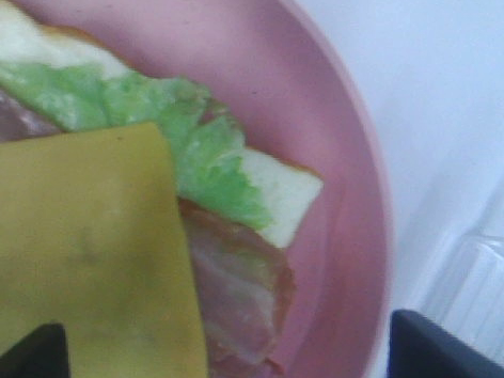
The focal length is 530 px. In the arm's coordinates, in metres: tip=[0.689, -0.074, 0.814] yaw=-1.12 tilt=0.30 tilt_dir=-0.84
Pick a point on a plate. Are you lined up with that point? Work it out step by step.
Plate: at (233, 34)
Spot straight below the gripper: (188, 297)
Offset right in the picture ≈ 0.024 m
Offset up in the picture ≈ 0.072 m
Picture right, in the arm's axes = (cos(yaw), sin(yaw)) = (cos(-1.12), sin(-1.12)) = (0.436, -0.900)
Picture up, in the arm's axes = (-sin(yaw), cos(yaw)) = (0.900, 0.436)
Move = offset right * picture right + offset up * picture up = 0.024 * (0.436, -0.900) + 0.072 * (0.900, 0.436) = (0.075, 0.010) m
New position = tip + move = (0.689, -0.074) + (0.075, 0.010) = (0.764, -0.064) m
Length of the move = sqrt(0.075^2 + 0.010^2) = 0.076 m
Lined up (within 0.02 m)? 0.076 >= 0.02, so no
